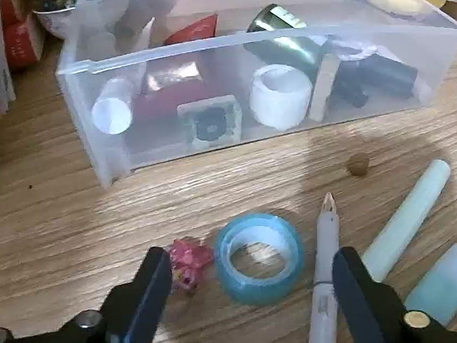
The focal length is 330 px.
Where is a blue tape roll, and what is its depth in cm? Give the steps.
Pixel: (244, 231)
Endpoints: (258, 213), (258, 304)
Span in pixels = 304 - 213 = 91 px
Actual span: about 4.0 cm
Distance = focal length * actual span / span in pixels = 330 * 4.0 / 91 = 14.5 cm
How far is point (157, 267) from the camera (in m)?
0.101
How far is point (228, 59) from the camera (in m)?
0.150
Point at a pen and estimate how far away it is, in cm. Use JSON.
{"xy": [322, 324], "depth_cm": 12.5}
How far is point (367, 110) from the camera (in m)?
0.221
